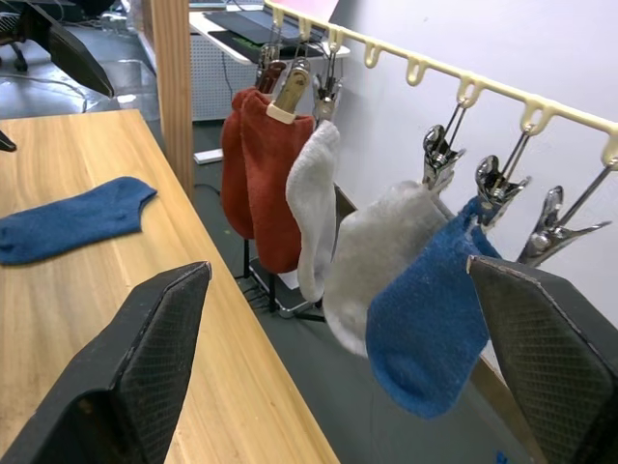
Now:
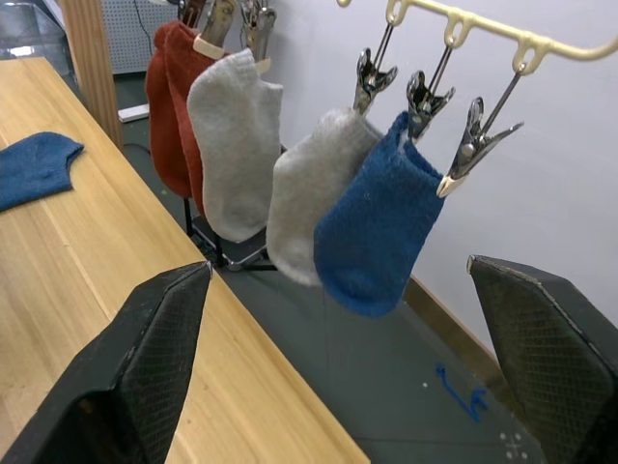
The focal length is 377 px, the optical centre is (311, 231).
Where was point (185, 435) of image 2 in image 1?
out of view
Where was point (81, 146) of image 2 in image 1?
[155, 191]
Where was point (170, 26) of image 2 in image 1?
[247, 93]
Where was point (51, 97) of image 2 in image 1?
[137, 144]
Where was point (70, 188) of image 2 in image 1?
[139, 231]
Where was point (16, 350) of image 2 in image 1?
hidden
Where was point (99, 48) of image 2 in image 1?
[184, 104]
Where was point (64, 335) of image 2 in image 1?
hidden
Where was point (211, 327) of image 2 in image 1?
[250, 387]
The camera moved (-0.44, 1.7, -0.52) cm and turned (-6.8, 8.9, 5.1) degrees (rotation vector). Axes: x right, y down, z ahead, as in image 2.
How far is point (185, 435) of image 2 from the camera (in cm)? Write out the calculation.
Match in image 1: out of view, so can't triangulate
Depth by eye ≈ 26.4 cm
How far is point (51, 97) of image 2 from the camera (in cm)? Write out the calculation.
Match in image 1: (137, 144)
Lens distortion: too large to triangulate
Depth by eye ≈ 51.5 cm
